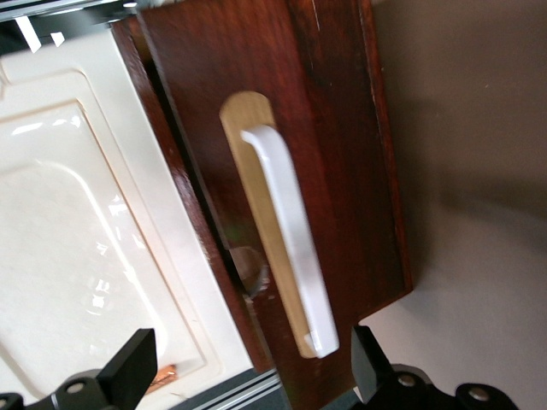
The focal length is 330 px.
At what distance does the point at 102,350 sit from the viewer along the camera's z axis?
0.986ft

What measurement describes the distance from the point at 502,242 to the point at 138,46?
30.7 cm

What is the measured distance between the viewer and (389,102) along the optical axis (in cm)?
30.9

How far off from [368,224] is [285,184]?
0.644 ft

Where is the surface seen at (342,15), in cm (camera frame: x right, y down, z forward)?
(5.6, -16.4, 27.8)

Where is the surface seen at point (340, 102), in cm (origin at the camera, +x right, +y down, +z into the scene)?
(5.9, -9.8, 30.1)

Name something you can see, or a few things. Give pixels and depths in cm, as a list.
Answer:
- handle (295, 248): 19.6 cm

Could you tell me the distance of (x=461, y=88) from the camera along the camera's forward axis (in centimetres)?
23.1

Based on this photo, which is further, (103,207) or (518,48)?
(103,207)

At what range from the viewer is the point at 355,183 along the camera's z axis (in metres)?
0.330

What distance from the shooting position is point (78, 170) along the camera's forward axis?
0.823 feet

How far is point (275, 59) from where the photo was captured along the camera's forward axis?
191 millimetres

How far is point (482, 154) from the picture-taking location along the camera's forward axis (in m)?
0.236

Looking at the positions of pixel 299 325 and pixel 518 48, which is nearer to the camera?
pixel 518 48

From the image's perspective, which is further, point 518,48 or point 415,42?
point 415,42

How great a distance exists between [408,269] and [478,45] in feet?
0.824

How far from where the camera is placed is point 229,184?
20.5 cm

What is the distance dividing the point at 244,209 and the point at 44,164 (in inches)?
6.17
